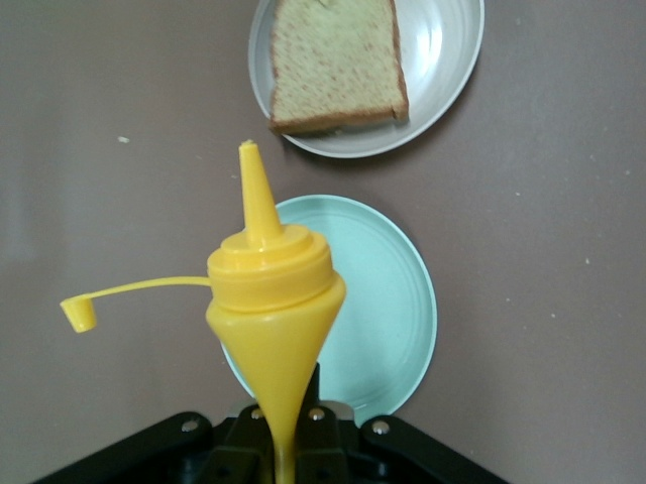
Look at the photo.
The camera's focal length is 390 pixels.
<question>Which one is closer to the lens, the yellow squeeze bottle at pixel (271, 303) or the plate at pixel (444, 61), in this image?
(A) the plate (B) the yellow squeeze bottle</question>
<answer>B</answer>
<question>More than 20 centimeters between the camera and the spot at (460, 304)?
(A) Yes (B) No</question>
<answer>A</answer>
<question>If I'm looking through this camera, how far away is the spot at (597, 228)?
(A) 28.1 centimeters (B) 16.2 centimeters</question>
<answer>A</answer>
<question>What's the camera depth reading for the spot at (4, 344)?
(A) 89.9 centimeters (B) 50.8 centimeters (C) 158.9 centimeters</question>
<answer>B</answer>
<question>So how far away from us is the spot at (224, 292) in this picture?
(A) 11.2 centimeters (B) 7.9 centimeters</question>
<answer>A</answer>
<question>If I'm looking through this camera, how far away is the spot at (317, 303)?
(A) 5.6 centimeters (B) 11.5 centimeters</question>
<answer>B</answer>
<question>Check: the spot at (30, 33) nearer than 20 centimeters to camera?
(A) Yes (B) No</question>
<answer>B</answer>
